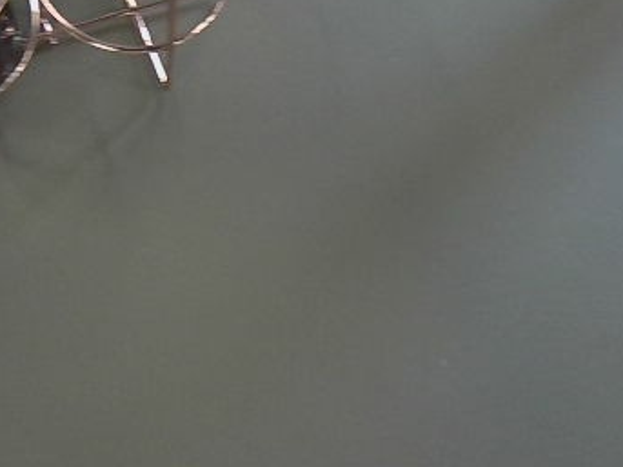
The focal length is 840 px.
### I'm checking: pixel 533,438 further than 90 centimeters from the camera? Write 1 for yes and 0 for no.
0

### what depth is pixel 538,373 at
roughly 42.2 centimeters

### How far is pixel 444,315 from me, looking through this camera?
roughly 41.8 centimeters

